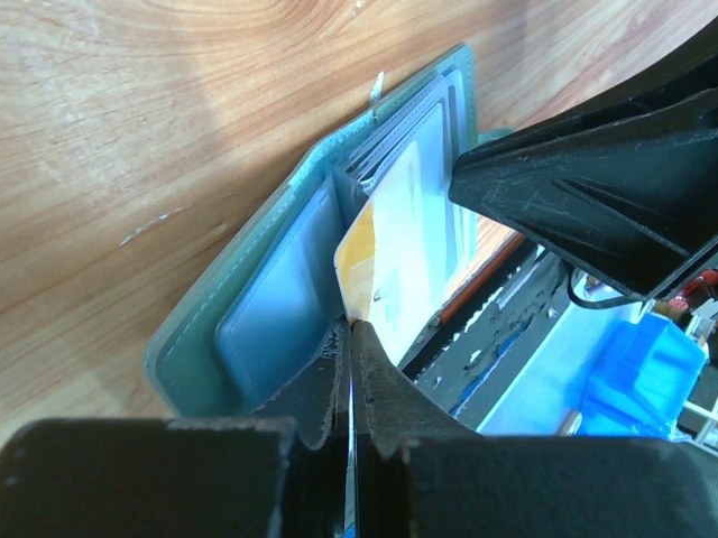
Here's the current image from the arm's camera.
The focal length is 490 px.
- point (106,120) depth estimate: 10 cm.
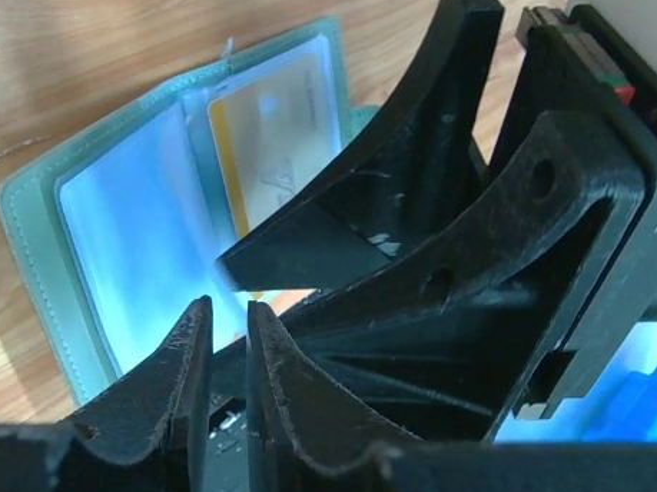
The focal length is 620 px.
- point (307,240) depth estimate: 20 cm.
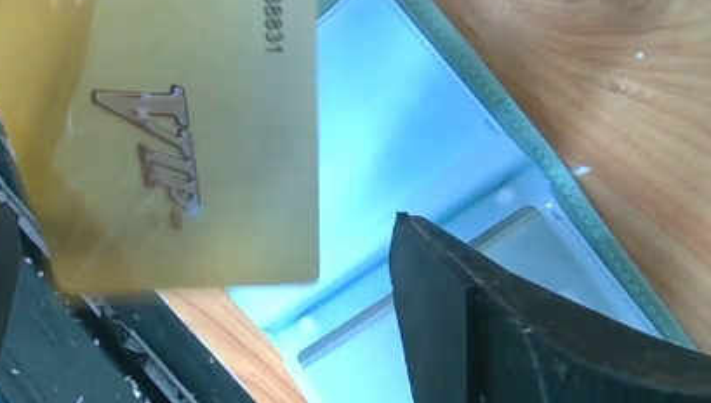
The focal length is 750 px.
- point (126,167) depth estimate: 11 cm.
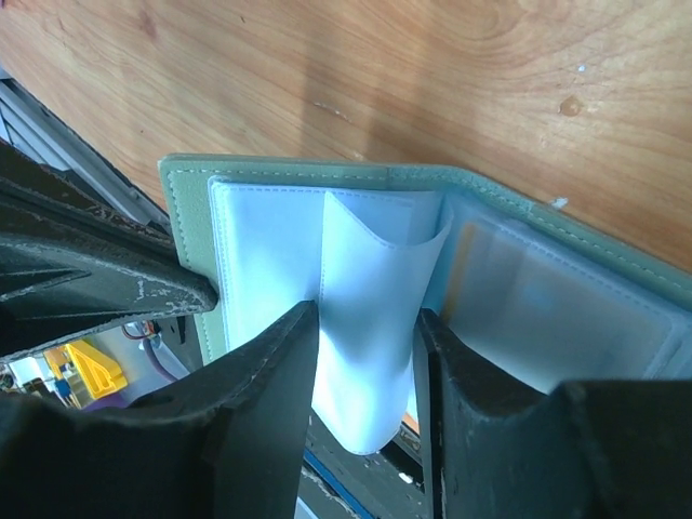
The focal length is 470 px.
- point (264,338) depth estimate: 11 cm.
